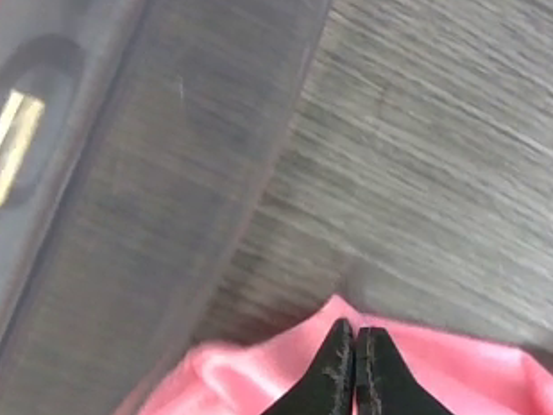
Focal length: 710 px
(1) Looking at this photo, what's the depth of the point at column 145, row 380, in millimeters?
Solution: approx. 166 mm
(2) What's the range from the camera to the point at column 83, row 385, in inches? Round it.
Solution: approx. 7 in
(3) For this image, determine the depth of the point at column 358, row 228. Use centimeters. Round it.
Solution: approx. 16 cm
